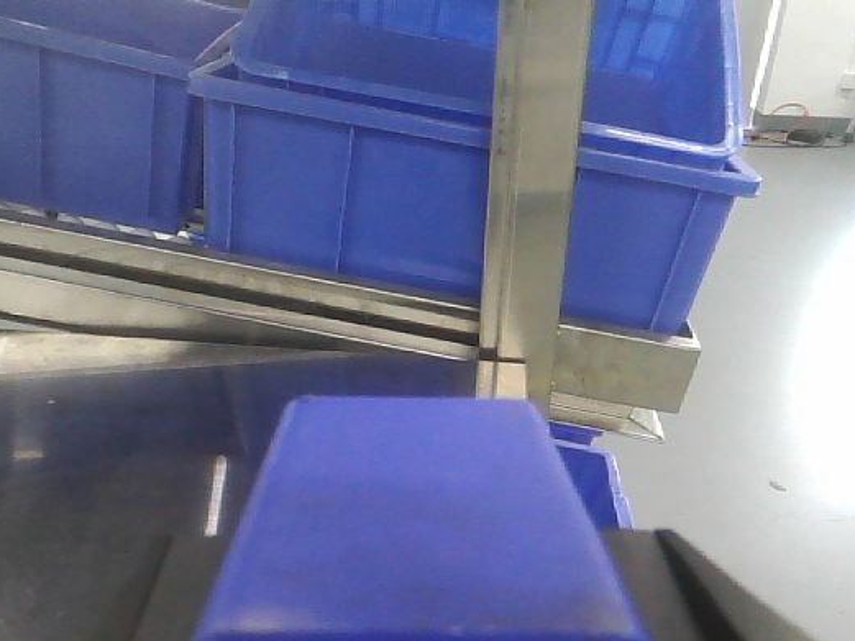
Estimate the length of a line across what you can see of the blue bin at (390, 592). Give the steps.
Real size ≈ 3.8 cm
Edges: (212, 592), (624, 592)
Size in the image = 624 - 212 = 412 px
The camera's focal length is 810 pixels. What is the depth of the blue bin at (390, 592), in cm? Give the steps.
Depth = focal length · real size / size in the image = 810 · 3.8 / 412 = 7.5 cm
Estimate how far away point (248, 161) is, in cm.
69.7
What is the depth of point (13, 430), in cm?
56.6
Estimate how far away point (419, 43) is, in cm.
93.1
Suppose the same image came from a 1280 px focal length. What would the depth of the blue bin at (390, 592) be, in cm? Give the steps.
Depth = focal length · real size / size in the image = 1280 · 3.8 / 412 = 11.8 cm
